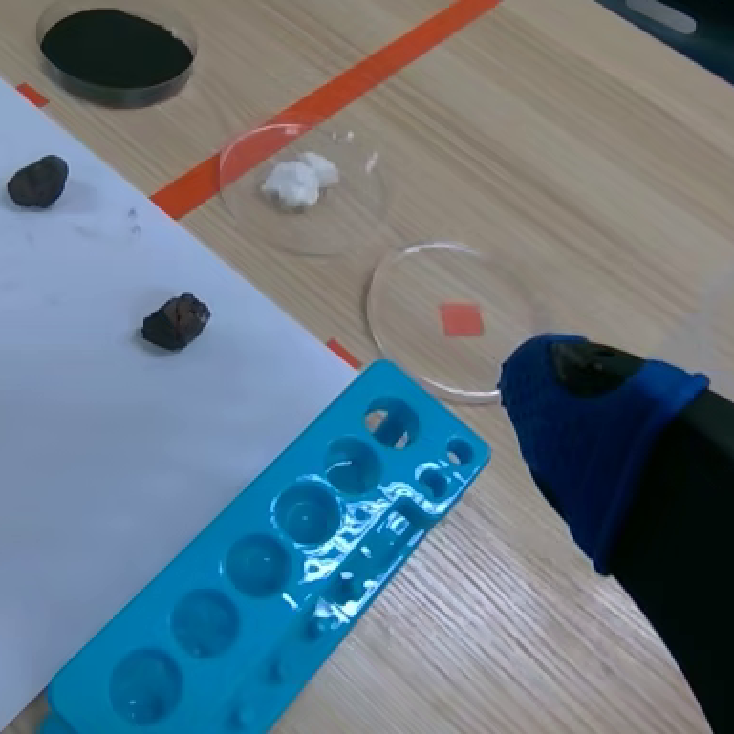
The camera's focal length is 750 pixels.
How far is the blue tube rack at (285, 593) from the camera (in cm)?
22.1
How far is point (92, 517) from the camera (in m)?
0.289
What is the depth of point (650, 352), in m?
0.387
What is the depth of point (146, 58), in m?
0.425
